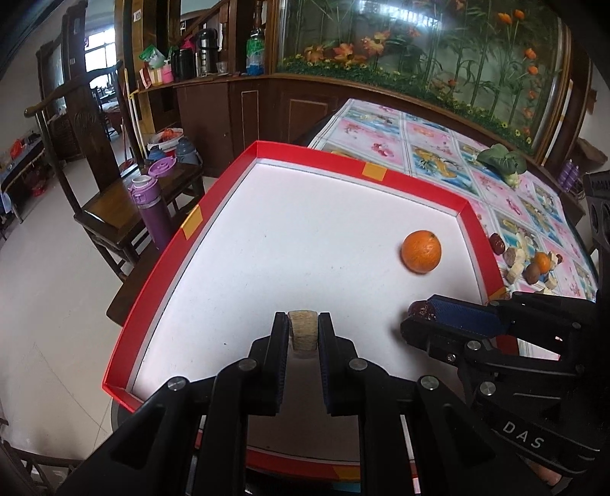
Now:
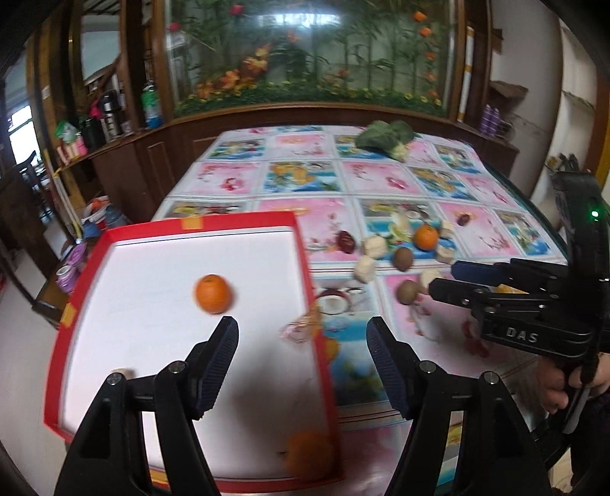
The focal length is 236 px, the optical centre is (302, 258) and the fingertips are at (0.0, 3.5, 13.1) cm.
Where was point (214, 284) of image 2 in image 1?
[435, 243]
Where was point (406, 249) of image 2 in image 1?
[535, 267]
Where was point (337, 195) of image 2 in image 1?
[477, 199]
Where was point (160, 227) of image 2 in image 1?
[331, 161]
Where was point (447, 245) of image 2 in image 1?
[552, 275]
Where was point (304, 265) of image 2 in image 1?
[489, 254]
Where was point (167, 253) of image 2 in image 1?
[336, 192]
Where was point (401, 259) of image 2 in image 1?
[533, 274]
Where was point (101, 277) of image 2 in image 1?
[236, 190]
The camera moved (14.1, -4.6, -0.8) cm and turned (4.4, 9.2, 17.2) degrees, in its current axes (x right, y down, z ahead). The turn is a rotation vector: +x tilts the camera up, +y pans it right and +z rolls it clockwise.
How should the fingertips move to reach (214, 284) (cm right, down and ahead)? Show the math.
In image 1: (435, 243)
Lens distortion: too large to triangulate
Depth by eye ≈ 18.3 cm
Right of the camera ≈ -7.2 cm
Down from the camera ≈ 2.2 cm
Offset = (right, down, depth) - fingertips = (-7.2, 2.2, 18.3) - (0.0, 3.5, 13.1) = (-7.2, -1.3, 5.2) cm
Between the fingers? no
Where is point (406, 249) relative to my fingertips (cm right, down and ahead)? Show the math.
In image 1: (535, 267)
Lens distortion: too large to triangulate
Depth by eye ≈ 23.5 cm
Right of the camera ≈ 11.2 cm
Down from the camera ≈ -0.9 cm
Offset = (right, down, depth) - fingertips = (11.2, -0.9, 23.5) - (0.0, 3.5, 13.1) = (11.2, -4.4, 10.4) cm
Between the fingers? no
